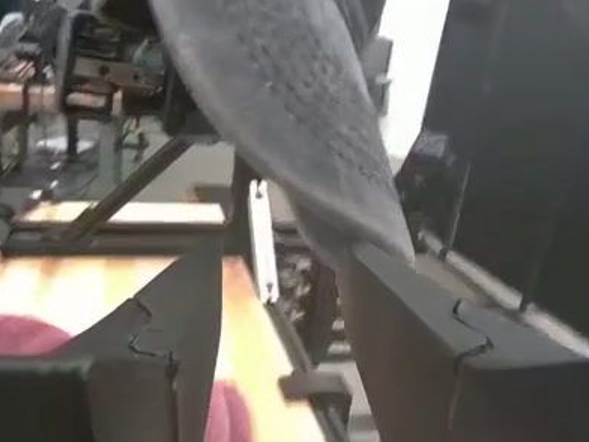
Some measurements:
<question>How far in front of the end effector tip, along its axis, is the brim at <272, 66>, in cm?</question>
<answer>The brim at <272, 66> is 1.3 cm ahead.</answer>
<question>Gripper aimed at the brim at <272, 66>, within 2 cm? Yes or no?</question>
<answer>no</answer>
